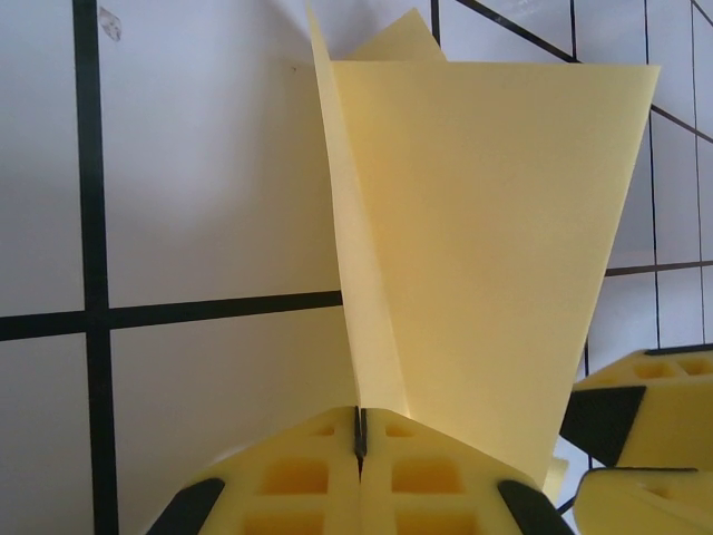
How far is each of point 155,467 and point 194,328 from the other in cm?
2.8

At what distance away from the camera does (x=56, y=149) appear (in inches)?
3.05

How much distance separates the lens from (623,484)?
93 mm

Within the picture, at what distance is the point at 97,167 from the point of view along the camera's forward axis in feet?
0.267

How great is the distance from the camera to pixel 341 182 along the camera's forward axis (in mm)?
113

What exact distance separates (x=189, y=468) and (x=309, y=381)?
3.3 centimetres

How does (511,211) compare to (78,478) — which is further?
(511,211)

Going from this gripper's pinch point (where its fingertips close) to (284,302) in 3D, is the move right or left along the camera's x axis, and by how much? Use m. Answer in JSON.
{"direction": "left", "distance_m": 0.018}

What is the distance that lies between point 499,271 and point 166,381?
80mm

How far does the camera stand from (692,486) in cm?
8.8

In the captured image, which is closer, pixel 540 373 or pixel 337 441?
pixel 337 441

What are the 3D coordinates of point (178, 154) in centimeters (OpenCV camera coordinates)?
(-3.6, -2.4, 9.1)

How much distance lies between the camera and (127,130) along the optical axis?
85 millimetres

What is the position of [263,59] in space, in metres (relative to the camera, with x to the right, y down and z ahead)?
(-0.021, -0.050, 0.104)

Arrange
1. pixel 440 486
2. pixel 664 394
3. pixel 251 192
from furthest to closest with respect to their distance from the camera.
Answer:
1. pixel 664 394
2. pixel 251 192
3. pixel 440 486

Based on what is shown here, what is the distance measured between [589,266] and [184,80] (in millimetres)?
103

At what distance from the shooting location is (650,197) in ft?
0.874

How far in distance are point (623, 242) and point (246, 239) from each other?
219mm

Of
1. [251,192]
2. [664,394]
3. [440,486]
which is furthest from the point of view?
[664,394]

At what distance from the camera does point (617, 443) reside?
0.134 m

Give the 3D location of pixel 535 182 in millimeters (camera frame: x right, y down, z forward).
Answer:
(42, -21, 103)

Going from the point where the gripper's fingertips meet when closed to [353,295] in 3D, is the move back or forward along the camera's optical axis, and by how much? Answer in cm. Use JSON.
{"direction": "forward", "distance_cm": 2.0}

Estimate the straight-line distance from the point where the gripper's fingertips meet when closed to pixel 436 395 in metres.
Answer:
0.033

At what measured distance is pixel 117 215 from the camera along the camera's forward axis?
0.274 feet

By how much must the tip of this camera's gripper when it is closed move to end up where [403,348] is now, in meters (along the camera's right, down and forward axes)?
(0.012, -0.013, 0.025)

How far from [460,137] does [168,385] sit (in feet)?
0.277

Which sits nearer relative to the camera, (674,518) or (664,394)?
(674,518)
